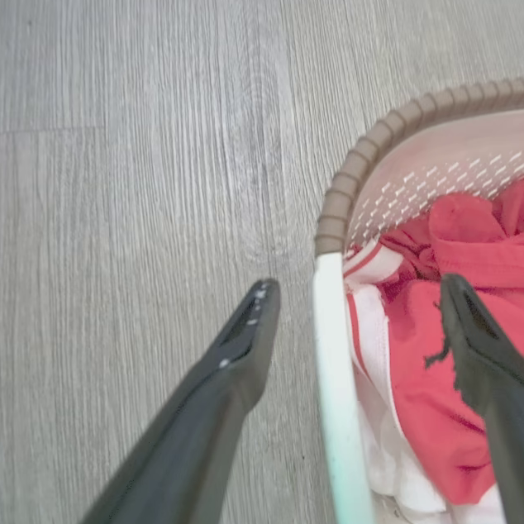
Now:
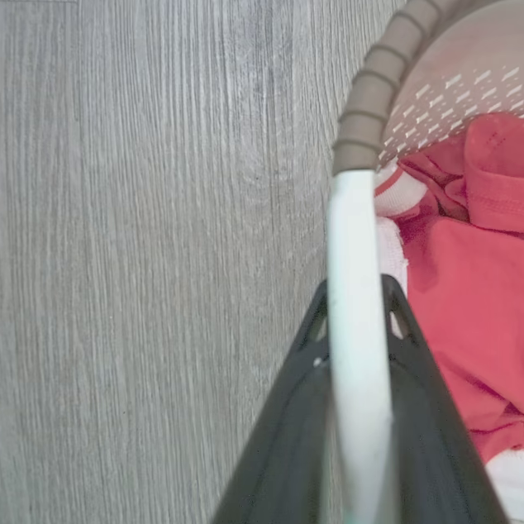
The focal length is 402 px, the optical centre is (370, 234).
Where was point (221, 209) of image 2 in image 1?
[228, 284]
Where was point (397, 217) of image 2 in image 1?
[381, 283]
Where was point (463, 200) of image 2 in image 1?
[434, 264]
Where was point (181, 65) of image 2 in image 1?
[190, 168]
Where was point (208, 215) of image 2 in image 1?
[217, 290]
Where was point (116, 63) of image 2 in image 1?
[138, 171]
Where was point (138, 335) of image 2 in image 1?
[160, 399]
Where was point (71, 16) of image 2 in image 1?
[100, 138]
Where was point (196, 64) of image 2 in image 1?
[202, 167]
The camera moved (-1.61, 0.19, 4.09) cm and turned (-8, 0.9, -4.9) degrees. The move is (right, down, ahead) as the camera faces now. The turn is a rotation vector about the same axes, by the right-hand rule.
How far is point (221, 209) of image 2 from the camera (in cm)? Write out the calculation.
In image 1: (228, 284)
Lens distortion: small
Without the rotation = (228, 284) rotated by (8, -0.9, 4.9) degrees = (220, 215)
Shift in y = 215 - 209 = 6 px, too small to triangulate
Depth by eye ≈ 23.2 cm
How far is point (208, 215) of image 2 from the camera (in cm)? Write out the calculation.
In image 1: (217, 290)
Lens distortion: small
Without the rotation = (217, 290) rotated by (8, -0.9, 4.9) degrees = (209, 220)
Shift in y = 220 - 215 = 5 px, too small to triangulate
Depth by eye ≈ 23.0 cm
